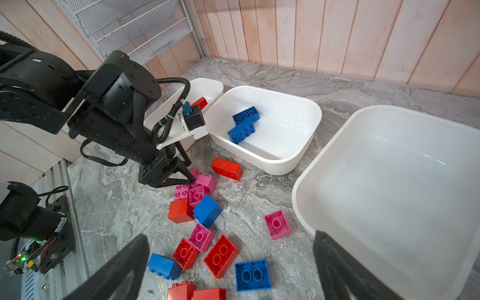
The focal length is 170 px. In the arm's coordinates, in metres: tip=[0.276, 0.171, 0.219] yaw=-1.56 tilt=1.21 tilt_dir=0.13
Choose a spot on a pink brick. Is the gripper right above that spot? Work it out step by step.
Pink brick: at (277, 225)
Where the gripper would land: (267, 279)
Gap right in the picture: about 0.027 m
Gap up in the picture: about 0.065 m
Picture right, in the arm's axes = (cos(yaw), sin(yaw)) = (cos(-1.56), sin(-1.56)) = (0.011, -1.000)
Picture up, in the arm's axes = (-sin(yaw), cos(yaw)) = (1.000, 0.011)
Move = gap right * picture right + gap up * picture up = 0.027 * (0.011, -1.000) + 0.065 * (1.000, 0.011) = (0.065, -0.026) m
Target = tip + move = (0.276, 0.171) + (0.065, -0.026) = (0.341, 0.145) m
Distance to move = sqrt(0.065^2 + (-0.026)^2) = 0.070 m
Lined up (within 0.02 m)? 0.070 >= 0.02, so no
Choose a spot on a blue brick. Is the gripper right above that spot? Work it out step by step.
Blue brick: at (252, 275)
Where the gripper would land: (267, 279)
Gap right in the picture: about -0.021 m
Gap up in the picture: about 0.004 m
Picture right, in the arm's axes = (cos(yaw), sin(yaw)) = (cos(-1.56), sin(-1.56)) = (0.011, -1.000)
Picture up, in the arm's axes = (-sin(yaw), cos(yaw)) = (1.000, 0.011)
Move = gap right * picture right + gap up * picture up = -0.021 * (0.011, -1.000) + 0.004 * (1.000, 0.011) = (0.004, 0.021) m
Target = tip + move = (0.276, 0.171) + (0.004, 0.021) = (0.280, 0.192) m
Distance to move = sqrt(0.004^2 + 0.021^2) = 0.021 m
Lined up (within 0.02 m)? 0.021 >= 0.02, so no
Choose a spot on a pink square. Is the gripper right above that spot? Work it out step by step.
Pink square: at (197, 194)
Where the gripper would land: (267, 279)
Gap right in the picture: about -0.120 m
Gap up in the picture: about 0.134 m
Picture right, in the arm's axes = (cos(yaw), sin(yaw)) = (cos(-1.56), sin(-1.56)) = (0.011, -1.000)
Picture up, in the arm's axes = (-sin(yaw), cos(yaw)) = (1.000, 0.011)
Move = gap right * picture right + gap up * picture up = -0.120 * (0.011, -1.000) + 0.134 * (1.000, 0.011) = (0.133, 0.121) m
Target = tip + move = (0.276, 0.171) + (0.133, 0.121) = (0.409, 0.292) m
Distance to move = sqrt(0.133^2 + 0.121^2) = 0.180 m
Lined up (within 0.02 m)? 0.180 >= 0.02, so no
